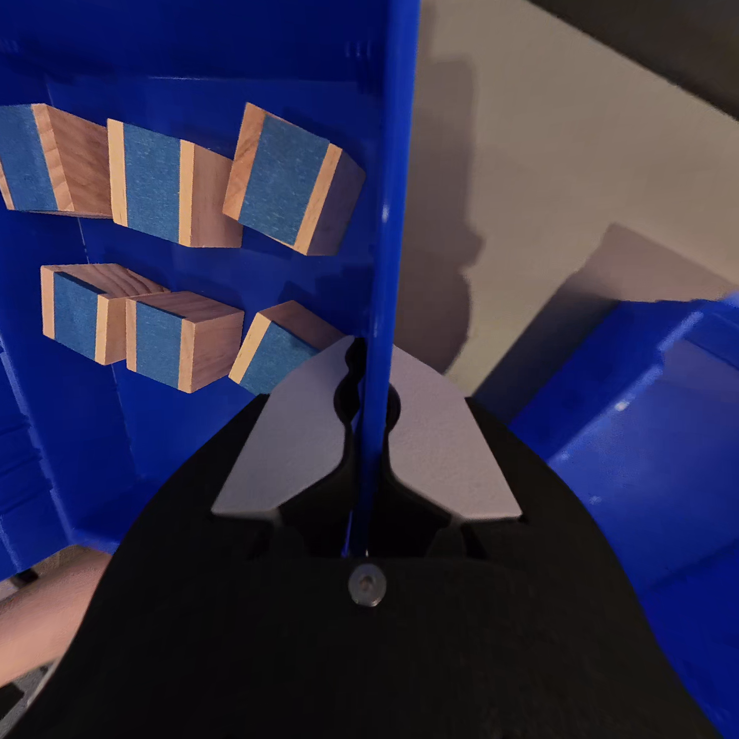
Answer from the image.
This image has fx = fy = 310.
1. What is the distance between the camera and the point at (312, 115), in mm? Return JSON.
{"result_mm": 136}
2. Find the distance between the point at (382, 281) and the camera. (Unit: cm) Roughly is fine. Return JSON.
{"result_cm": 7}
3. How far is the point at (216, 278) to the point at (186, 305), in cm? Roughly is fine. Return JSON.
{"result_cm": 2}
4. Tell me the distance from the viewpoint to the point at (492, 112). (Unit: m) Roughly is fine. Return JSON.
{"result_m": 0.20}
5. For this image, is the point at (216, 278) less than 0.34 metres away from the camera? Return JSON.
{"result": true}
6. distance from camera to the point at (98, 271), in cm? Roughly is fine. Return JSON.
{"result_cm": 16}
